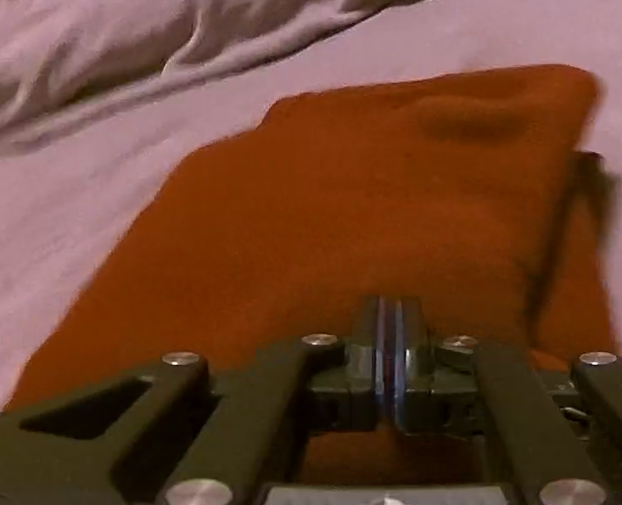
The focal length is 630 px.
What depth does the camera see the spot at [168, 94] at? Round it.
Roughly 23 in
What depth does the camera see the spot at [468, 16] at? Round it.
Roughly 19 in
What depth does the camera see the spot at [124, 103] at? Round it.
Roughly 23 in
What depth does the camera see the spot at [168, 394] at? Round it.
Roughly 3 in
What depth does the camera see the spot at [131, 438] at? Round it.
Roughly 3 in
